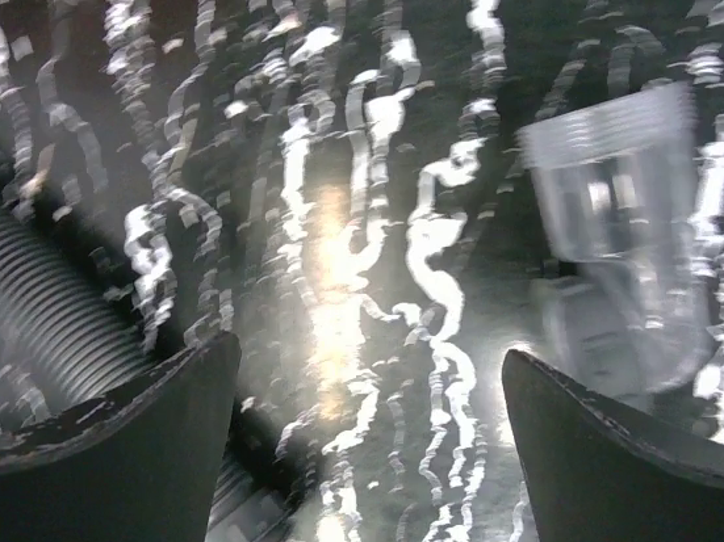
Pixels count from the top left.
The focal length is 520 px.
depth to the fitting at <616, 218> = 18.4 cm
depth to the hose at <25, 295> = 29.9 cm
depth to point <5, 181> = 32.7 cm
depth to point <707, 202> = 21.3 cm
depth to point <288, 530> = 29.2 cm
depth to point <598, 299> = 18.9 cm
